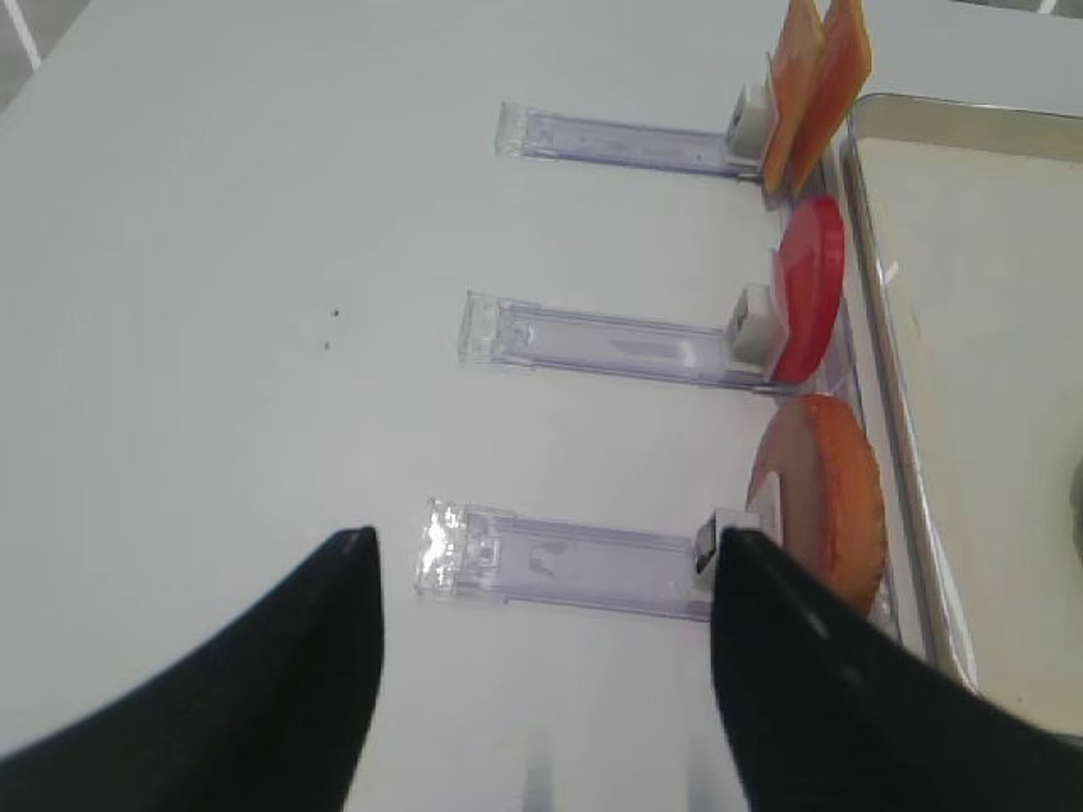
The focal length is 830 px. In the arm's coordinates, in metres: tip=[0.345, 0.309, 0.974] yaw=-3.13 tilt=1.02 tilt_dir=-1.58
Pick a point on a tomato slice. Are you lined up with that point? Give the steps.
Tomato slice: at (809, 286)
Going straight down, the gripper lands at: (524, 810)
Offset right in the image ≈ 0.116 m
Offset up in the image ≈ 0.182 m
Image right, in the arm's axes = (cos(yaw), sin(yaw)) = (cos(-3.13), sin(-3.13)) = (-1.000, -0.012)
Image up, in the arm's axes = (-sin(yaw), cos(yaw)) = (0.012, -1.000)
Move = offset right × image right + offset up × image up = 0.116 × (-1.000, -0.012) + 0.182 × (0.012, -1.000) = (-0.114, -0.183) m
New position = tip + move = (0.345, 0.309) + (-0.114, -0.183) = (0.231, 0.126) m
Distance to move = √((-0.114)² + (-0.183)²) = 0.216 m
Lined up (within 0.02 m)? 0.216 ≥ 0.02, so no
